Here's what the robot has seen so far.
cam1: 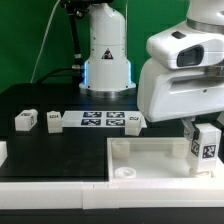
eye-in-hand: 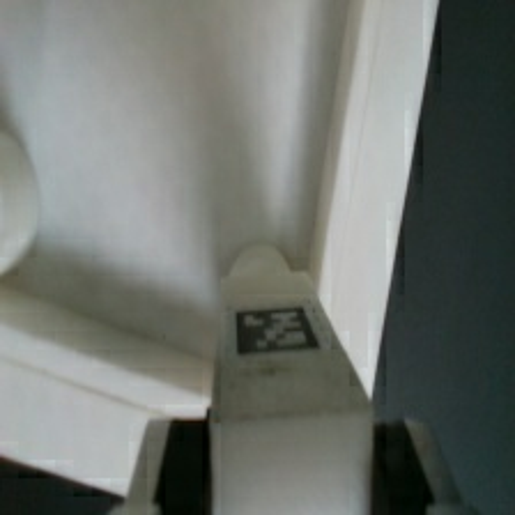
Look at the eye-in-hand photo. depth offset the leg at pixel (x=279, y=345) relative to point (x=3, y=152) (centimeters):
-5.8
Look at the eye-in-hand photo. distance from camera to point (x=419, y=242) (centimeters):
17.0
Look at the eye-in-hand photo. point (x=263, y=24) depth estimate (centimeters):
15.2
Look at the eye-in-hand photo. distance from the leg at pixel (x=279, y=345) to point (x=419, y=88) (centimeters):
9.0
